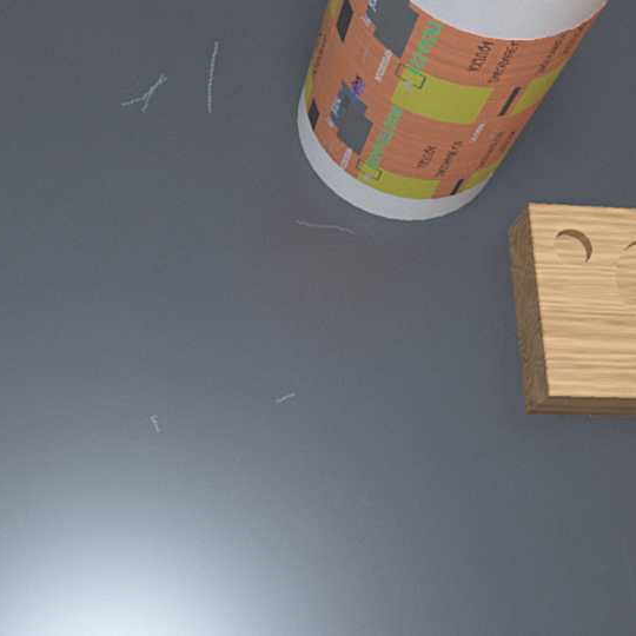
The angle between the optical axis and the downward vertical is 23 deg.
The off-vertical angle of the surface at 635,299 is 90 deg.
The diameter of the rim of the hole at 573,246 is 1.2 cm.
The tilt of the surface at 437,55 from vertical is 0 deg.
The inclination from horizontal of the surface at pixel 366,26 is 90 deg.
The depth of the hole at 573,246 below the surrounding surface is 0.5 cm.
